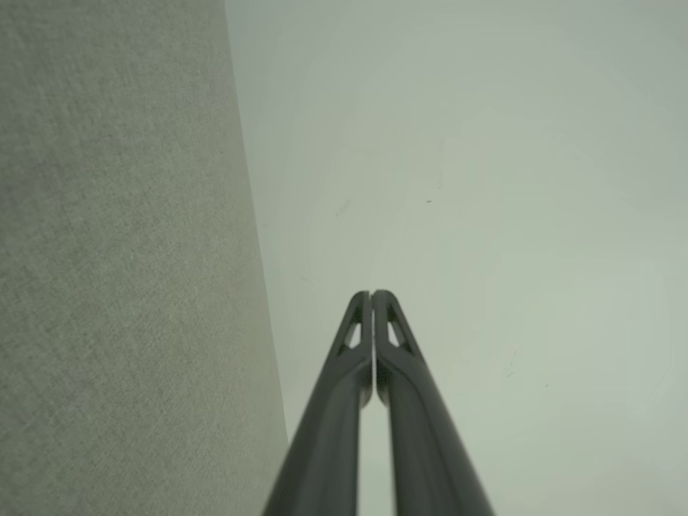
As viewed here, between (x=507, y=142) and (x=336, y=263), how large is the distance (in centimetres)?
36.5

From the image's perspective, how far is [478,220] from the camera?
1.951 feet

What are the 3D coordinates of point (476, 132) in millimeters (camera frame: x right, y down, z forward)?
(208, -197, 529)

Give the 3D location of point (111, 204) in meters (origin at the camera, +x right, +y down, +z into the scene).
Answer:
(-0.105, -0.024, 0.159)

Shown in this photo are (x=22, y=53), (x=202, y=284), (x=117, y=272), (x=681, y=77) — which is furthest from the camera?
(x=681, y=77)

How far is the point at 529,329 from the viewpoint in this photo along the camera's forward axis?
677 millimetres

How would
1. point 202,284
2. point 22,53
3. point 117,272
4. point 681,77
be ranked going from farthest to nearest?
point 681,77 → point 202,284 → point 117,272 → point 22,53

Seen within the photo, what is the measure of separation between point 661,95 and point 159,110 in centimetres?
63.9

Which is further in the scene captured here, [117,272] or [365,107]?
[365,107]

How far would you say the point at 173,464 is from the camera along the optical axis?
0.22 meters

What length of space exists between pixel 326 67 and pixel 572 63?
0.36 m

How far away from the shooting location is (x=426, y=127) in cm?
53.9

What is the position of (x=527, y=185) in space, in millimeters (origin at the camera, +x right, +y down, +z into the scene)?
(301, -118, 552)

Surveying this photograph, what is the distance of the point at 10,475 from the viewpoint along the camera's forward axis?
120 millimetres

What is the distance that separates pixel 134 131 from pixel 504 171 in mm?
530

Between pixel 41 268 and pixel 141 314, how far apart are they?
2.34 inches

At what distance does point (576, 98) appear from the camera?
1.577ft

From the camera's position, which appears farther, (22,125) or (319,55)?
(319,55)

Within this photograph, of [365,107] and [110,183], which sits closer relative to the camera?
[110,183]

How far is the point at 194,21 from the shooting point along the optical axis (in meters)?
0.23

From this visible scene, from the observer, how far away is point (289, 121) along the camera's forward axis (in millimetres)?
572

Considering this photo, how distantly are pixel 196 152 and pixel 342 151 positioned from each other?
0.38 m

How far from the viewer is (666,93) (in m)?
0.46
